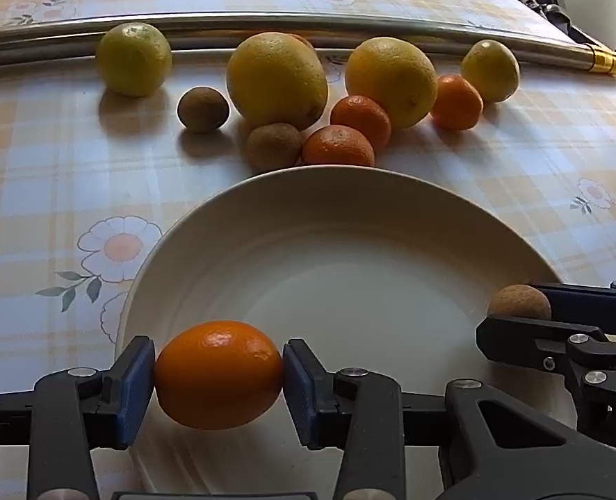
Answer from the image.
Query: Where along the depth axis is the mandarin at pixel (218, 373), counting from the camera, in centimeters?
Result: The depth is 13.5 centimetres.
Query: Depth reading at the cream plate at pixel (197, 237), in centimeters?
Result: Looks like 20.5 centimetres.
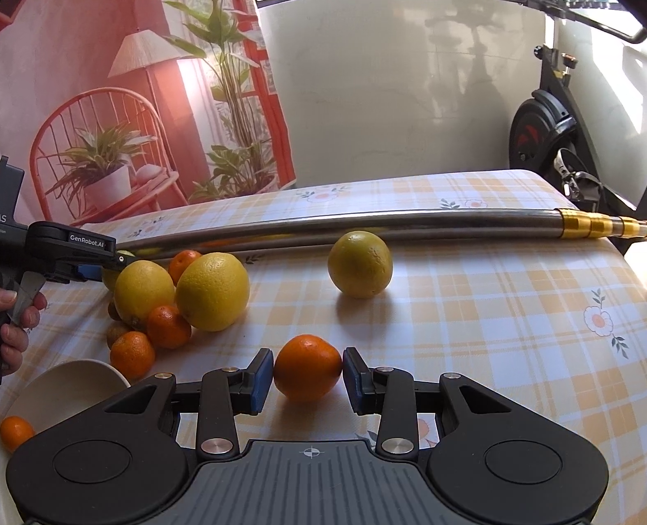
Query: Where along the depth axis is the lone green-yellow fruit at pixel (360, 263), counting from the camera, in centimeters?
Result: The depth is 20.6 centimetres.
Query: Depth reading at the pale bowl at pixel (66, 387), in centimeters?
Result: Looks like 17.0 centimetres.
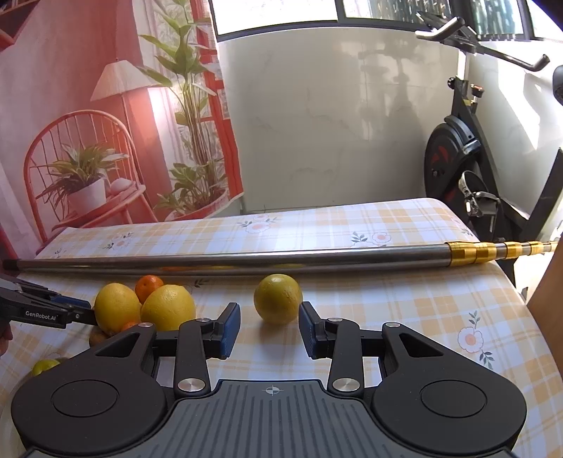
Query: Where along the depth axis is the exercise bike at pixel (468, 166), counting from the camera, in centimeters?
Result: The depth is 71.7 centimetres.
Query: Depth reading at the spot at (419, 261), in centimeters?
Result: Looks like 26.6 centimetres.
